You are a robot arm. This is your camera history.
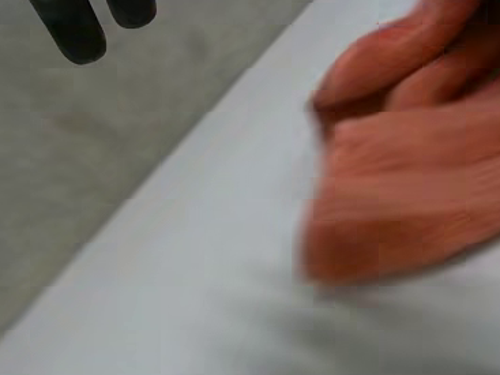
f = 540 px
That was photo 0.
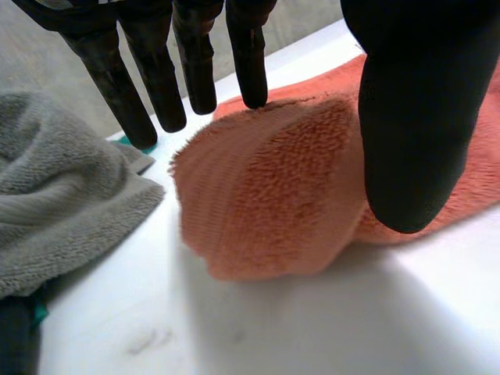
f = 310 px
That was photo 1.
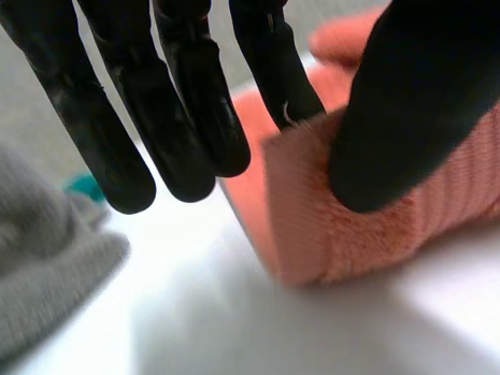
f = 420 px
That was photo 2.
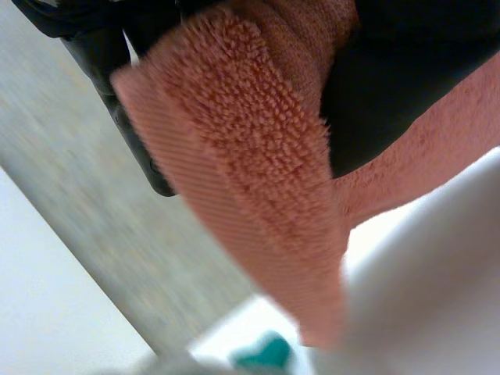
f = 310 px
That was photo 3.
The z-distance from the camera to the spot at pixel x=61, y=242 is 631 mm.
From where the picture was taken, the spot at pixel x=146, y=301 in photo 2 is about 206 mm away.
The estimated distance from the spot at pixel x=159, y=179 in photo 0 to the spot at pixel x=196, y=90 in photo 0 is 139 mm.
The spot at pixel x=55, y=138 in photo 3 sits 602 mm from the camera.
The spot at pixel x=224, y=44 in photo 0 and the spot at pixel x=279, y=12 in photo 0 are 110 mm apart.
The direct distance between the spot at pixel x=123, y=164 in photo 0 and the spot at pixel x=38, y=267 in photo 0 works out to 150 mm.
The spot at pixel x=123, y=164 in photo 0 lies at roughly 657 mm from the camera.
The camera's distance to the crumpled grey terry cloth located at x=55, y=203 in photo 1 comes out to 218 mm.
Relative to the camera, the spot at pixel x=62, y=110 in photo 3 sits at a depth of 600 mm.
